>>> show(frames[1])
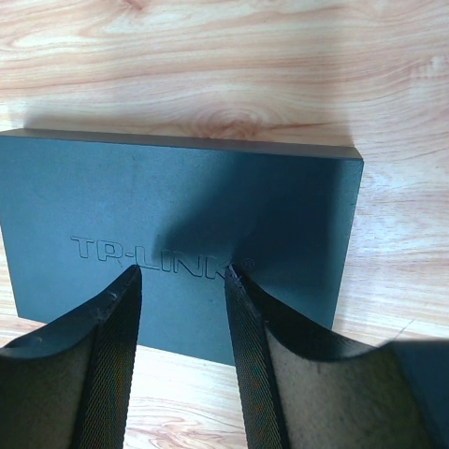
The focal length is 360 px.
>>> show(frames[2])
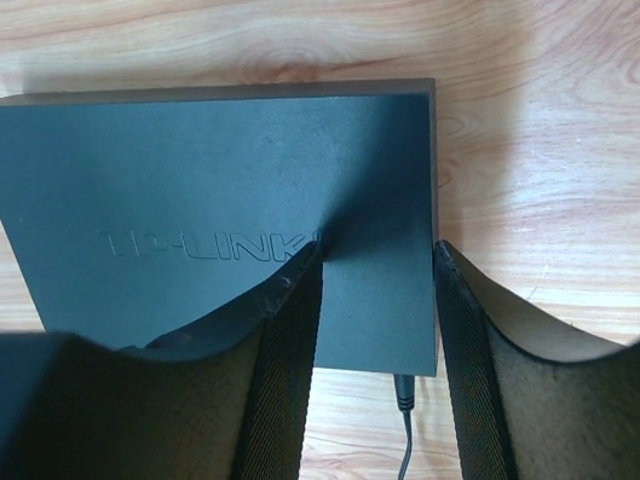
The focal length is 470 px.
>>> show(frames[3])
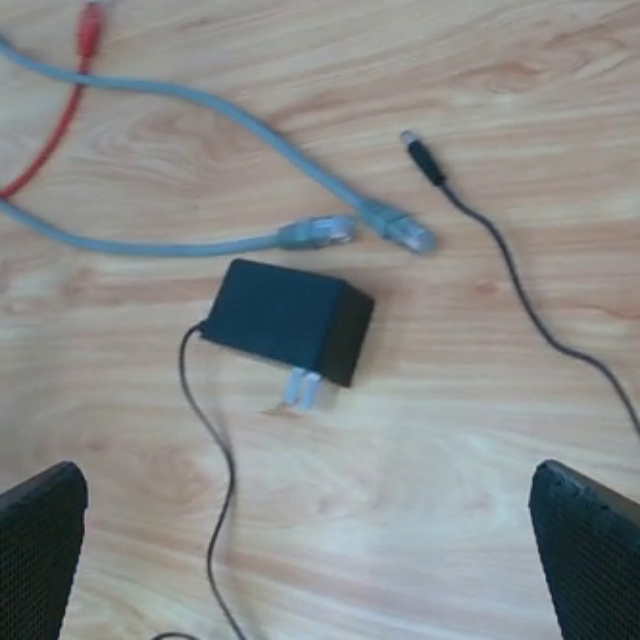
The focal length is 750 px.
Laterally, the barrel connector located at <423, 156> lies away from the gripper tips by 4.9 centimetres to the right.
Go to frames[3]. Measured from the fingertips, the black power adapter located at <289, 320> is 18.2 centimetres away.
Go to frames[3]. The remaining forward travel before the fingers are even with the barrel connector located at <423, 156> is 21.2 centimetres.
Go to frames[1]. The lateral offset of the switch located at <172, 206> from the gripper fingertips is 0.5 centimetres to the left.
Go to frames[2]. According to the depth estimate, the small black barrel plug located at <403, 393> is 18.0 centimetres from the camera.
